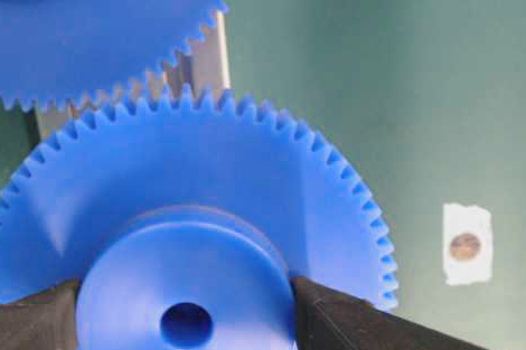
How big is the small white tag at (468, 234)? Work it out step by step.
Real size ≈ 3.1 cm
Endpoints: (468, 206), (468, 283)
Size in the image = 283 - 206 = 77 px
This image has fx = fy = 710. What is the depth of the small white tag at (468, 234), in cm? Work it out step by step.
Distance from the camera = focal length * real size / size in the image = 710 * 3.1 / 77 = 28.6 cm
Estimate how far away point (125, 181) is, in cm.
16.0
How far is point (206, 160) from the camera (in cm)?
15.9
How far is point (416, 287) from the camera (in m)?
0.275
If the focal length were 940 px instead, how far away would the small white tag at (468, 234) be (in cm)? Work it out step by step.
Distance from the camera = focal length * real size / size in the image = 940 * 3.1 / 77 = 37.8 cm
